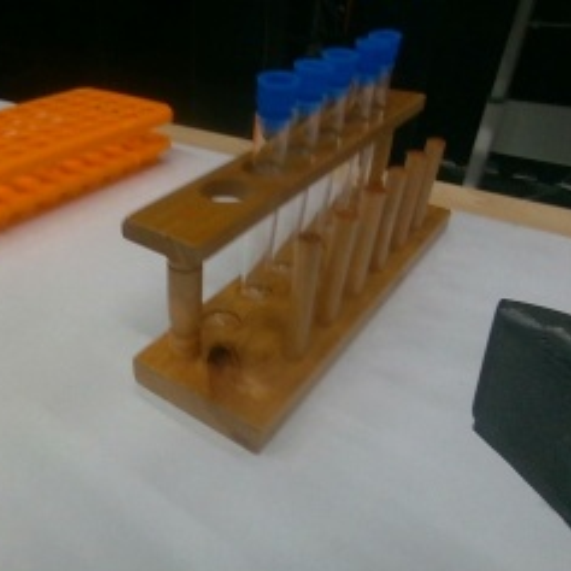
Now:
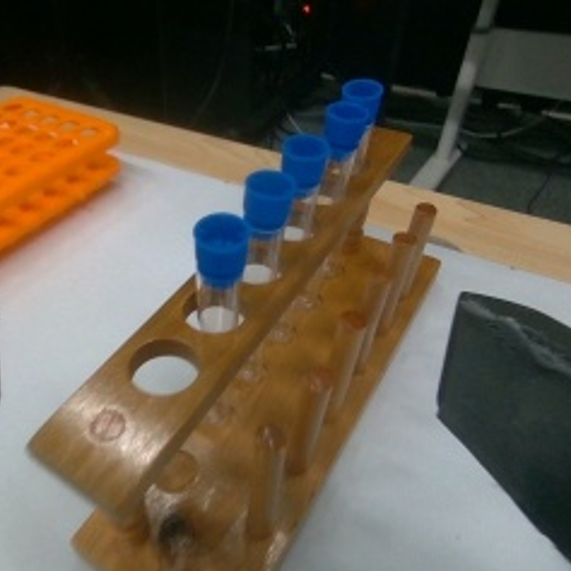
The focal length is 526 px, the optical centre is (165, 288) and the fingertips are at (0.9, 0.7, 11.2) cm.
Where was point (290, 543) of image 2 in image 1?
[318, 367]
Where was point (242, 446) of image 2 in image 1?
[277, 309]
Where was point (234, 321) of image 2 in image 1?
[279, 171]
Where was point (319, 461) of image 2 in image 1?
[343, 321]
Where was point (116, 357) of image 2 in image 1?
[189, 186]
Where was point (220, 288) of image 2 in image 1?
[273, 131]
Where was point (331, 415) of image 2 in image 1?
[352, 290]
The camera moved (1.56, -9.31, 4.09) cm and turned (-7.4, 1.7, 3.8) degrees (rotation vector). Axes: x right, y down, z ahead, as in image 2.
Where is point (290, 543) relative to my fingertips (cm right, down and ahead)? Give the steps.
Same point in image 1: (318, 367)
Lens distortion: small
Corrected for the turn = (318, 367) rotated by (7.4, -1.7, -3.8) degrees = (302, 289)
Disparity in y = 289 - 543 = -254 px
Pixels from centre = 289 - 288 = 1 px
Depth = (focal length * move down - pixels from centre * move ahead) / disparity = (526 * (-9.31) - 1 * 4.09) / (-254) = (-4897.06 - 4.09) / (-254) = -4901.15 / (-254) = 19.3 cm
Right of the camera = (x - centre x) * depth / focal length = (290 - 165) * 19.3 / 526 = 4.6 cm
Down from the camera = (y - centre y) * depth / focal length = (543 - 288) * 19.3 / 526 = 9.4 cm
Offset = (right, down, depth) - fingertips = (4.6, 9.4, 19.3) - (0.9, 0.7, 11.2) = (3.7, 8.7, 8.1) cm
If I closed now, would that point be between the fingertips? no
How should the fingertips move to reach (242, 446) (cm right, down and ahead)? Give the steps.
Same point in image 1: (277, 309)
Lens distortion: small
Corrected for the turn = (277, 309) rotated by (7.4, -1.7, -3.8) degrees = (260, 234)
Disparity in y = 234 - 446 = -212 px
Pixels from centre = 234 - 288 = -54 px
Depth = (focal length * move down - pixels from centre * move ahead) / disparity = (526 * (-9.31) - (-54) * 4.09) / (-212) = (-4897.06 - (-220.86)) / (-212) = -4676.2 / (-212) = 22.1 cm
Right of the camera = (x - centre x) * depth / focal length = (242 - 165) * 22.1 / 526 = 3.2 cm
Down from the camera = (y - centre y) * depth / focal length = (446 - 288) * 22.1 / 526 = 6.6 cm
Offset = (right, down, depth) - fingertips = (3.2, 6.6, 22.1) - (0.9, 0.7, 11.2) = (2.3, 5.9, 10.9) cm
If I closed now, would that point be between the fingertips? no
